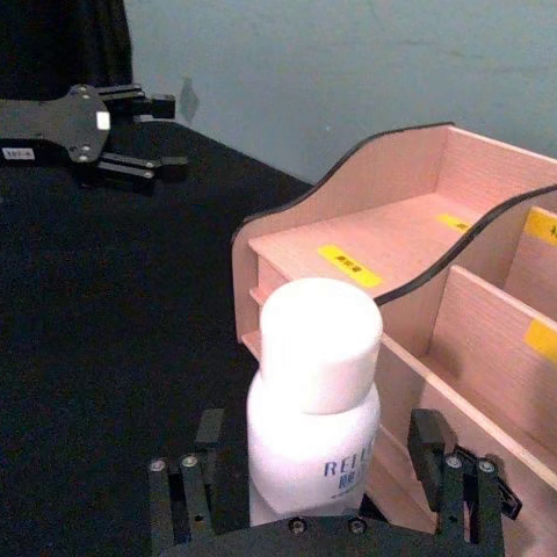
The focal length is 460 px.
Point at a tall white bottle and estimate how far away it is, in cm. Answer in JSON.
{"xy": [313, 397], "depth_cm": 12.7}
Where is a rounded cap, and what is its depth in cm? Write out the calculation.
Position in the image: (320, 325)
Opposite edges: (321, 279), (321, 413)
Size in the image = 413 - 279 = 134 px
True size ~ 4.0 cm
Depth = focal length * true size / size in the image = 460 * 4.0 / 134 = 13.7 cm
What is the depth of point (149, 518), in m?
0.23
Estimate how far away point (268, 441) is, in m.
0.14
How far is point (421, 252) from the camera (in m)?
0.29
